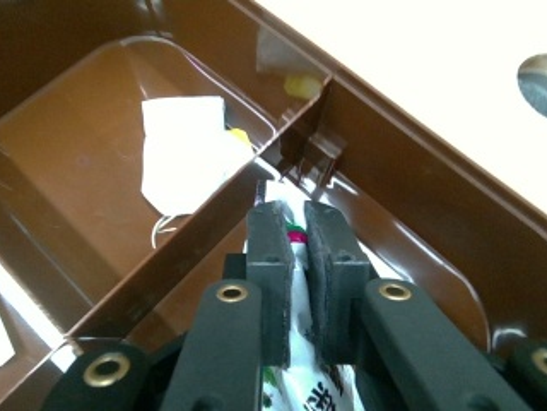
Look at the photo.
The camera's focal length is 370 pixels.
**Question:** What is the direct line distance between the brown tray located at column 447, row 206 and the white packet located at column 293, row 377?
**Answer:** 9.6 cm.

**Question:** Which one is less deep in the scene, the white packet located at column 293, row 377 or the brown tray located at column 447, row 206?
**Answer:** The white packet.

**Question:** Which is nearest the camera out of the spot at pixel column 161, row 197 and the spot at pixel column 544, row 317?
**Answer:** The spot at pixel column 544, row 317.

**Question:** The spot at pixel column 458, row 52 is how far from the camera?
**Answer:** 21.8 cm.

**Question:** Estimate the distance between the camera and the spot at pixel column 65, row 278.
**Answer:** 15.7 cm.

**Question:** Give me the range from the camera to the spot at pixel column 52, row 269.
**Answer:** 15.6 cm.

